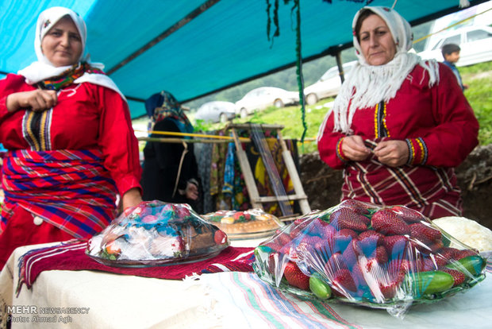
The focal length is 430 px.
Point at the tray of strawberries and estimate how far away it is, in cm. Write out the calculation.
Pixel: (367, 258)
Opposite edges: (255, 252), (485, 265)
Span in pixels = sqrt((485 - 255)**2 + (265 - 252)**2) = 230 px
Physical span ~ 36.4 cm
Distance = focal length * physical span / span in pixels = 430 * 36.4 / 230 = 68.1 cm
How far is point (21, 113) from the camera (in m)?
1.528
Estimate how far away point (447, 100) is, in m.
1.572
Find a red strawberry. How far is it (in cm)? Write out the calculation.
Pixel: (389, 223)
Opposite edges: (372, 216), (409, 231)
Span in pixels = sqrt((409 - 372)**2 + (231 - 216)**2) = 40 px
Physical span ~ 6.7 cm
Distance = focal length * physical span / span in pixels = 430 * 6.7 / 40 = 72.0 cm
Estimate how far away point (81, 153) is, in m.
1.529
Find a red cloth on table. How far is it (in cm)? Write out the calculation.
Pixel: (85, 262)
Opposite edges: (18, 264), (251, 262)
Span in pixels = sqrt((251 - 18)**2 + (264 - 262)**2) = 233 px
Physical span ~ 56.4 cm
Distance = focal length * physical span / span in pixels = 430 * 56.4 / 233 = 104.1 cm
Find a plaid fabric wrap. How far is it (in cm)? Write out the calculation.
Pixel: (404, 187)
Opposite edges: (344, 174), (459, 196)
Span in pixels = sqrt((459 - 344)**2 + (196 - 174)**2) = 117 px
Physical span ~ 43.6 cm
Distance = focal length * physical span / span in pixels = 430 * 43.6 / 117 = 160.2 cm
